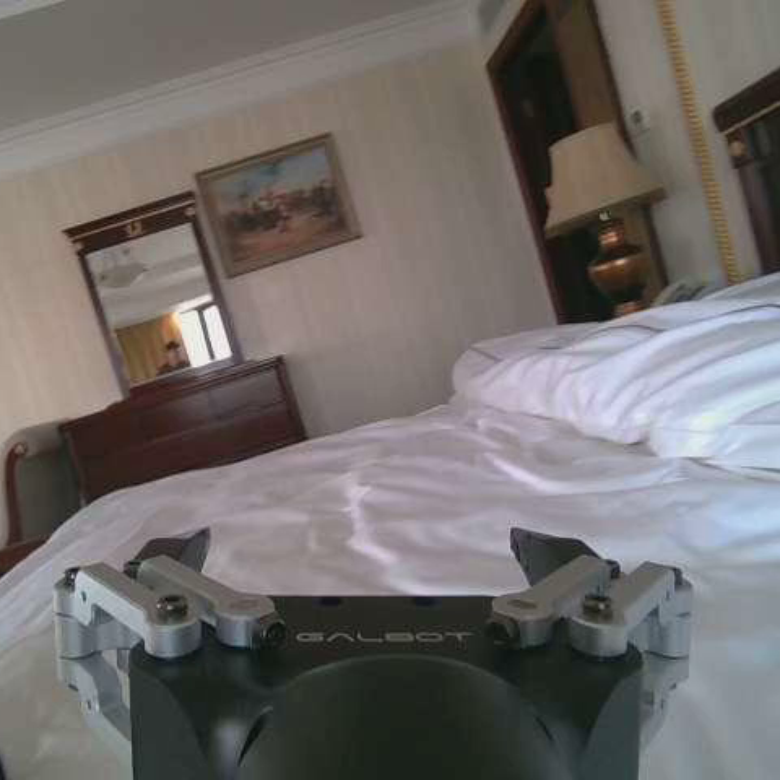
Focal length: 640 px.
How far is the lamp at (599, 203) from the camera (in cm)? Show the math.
True size ≈ 56.3 cm
Opposite edges: (553, 144), (646, 265)
Apparent size = √((646 - 553)² + (265 - 144)²) = 153 px
Distance = focal length × true size / apparent size = 640 × 56.3 / 153 = 235.5 cm
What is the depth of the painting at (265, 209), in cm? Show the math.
True size ≈ 77.9 cm
Opposite edges: (209, 227), (344, 184)
Apparent size = √((344 - 209)² + (227 - 184)²) = 142 px
Distance = focal length × true size / apparent size = 640 × 77.9 / 142 = 351.1 cm
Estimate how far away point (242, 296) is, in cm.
353.5
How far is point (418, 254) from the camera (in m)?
3.560
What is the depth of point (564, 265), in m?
3.418
